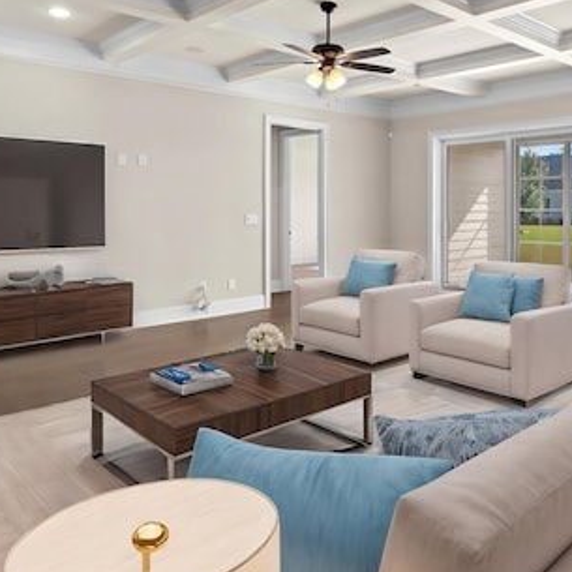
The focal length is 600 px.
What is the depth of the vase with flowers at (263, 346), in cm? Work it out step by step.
Endpoints: (266, 321), (266, 371)
True size ≈ 25.5 cm
Size in the image = 371 − 321 = 50 px
Depth = focal length × true size ÷ size in the image = 600 × 25.5 ÷ 50 = 306.0 cm
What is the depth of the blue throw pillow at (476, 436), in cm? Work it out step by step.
Endpoints: (375, 419), (556, 411)
True size ≈ 38.9 cm
Size in the image = √((556 − 375)² + (419 − 411)²) = 181 px
Depth = focal length × true size ÷ size in the image = 600 × 38.9 ÷ 181 = 129.0 cm
